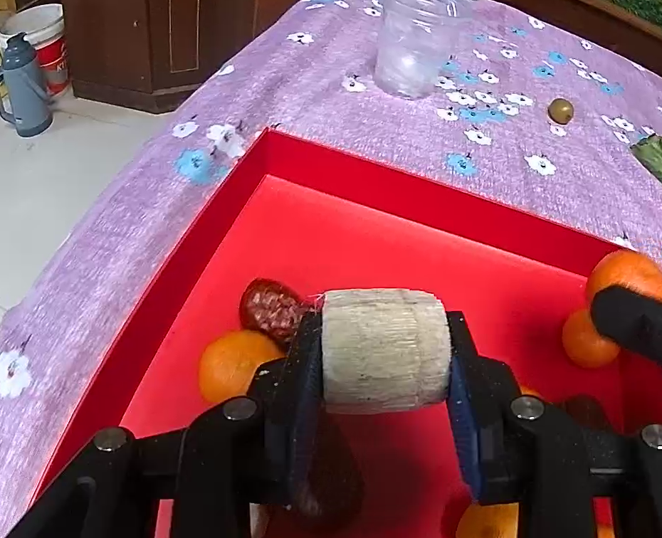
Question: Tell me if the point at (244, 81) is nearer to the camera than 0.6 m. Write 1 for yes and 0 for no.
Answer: 1

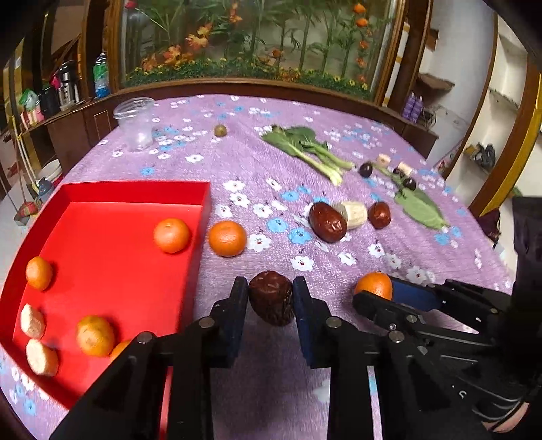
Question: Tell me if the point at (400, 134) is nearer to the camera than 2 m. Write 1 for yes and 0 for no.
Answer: 1

